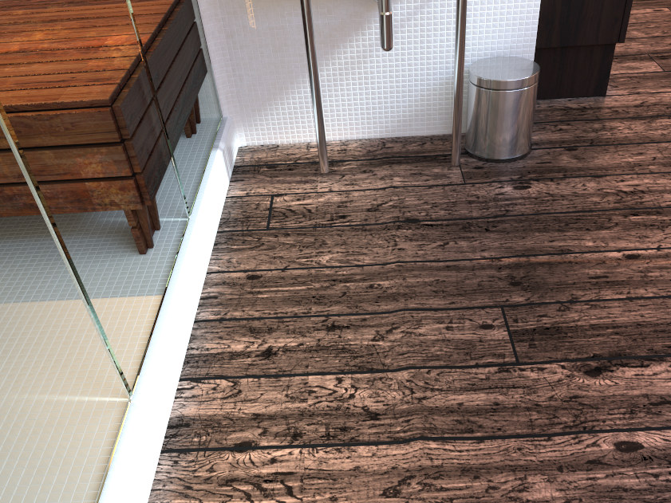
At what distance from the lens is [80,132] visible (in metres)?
1.22

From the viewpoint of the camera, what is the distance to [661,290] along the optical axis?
1709mm

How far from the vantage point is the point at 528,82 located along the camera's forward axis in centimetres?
216

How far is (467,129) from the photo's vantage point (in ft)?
7.67

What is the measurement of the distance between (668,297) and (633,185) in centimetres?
56

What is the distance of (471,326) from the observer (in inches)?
65.1

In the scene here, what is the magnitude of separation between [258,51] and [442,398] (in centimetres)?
139

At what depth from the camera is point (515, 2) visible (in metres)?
2.25

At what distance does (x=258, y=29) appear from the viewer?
231cm

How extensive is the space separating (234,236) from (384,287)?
0.51m

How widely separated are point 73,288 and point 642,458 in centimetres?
107

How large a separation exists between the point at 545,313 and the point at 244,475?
0.80 meters

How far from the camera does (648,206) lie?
2032 mm

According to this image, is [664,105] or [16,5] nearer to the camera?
[16,5]

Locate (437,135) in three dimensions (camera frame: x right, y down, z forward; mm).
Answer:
(361, -407, 2520)

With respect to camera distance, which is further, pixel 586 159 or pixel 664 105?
pixel 664 105

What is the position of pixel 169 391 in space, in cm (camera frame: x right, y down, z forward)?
(-35, 30, 150)

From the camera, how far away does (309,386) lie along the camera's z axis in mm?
1533

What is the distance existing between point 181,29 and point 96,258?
3.20 ft

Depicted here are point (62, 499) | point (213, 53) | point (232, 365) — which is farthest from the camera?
point (213, 53)

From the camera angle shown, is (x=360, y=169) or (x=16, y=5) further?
(x=360, y=169)

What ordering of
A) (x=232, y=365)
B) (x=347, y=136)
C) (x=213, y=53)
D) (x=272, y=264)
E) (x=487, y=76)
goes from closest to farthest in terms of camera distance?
(x=232, y=365), (x=272, y=264), (x=487, y=76), (x=213, y=53), (x=347, y=136)

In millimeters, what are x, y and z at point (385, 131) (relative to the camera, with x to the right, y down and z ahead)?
(178, -424, 2522)
